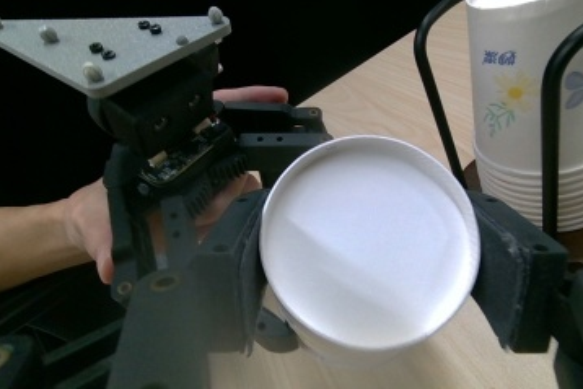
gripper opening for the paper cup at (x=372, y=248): 5 cm
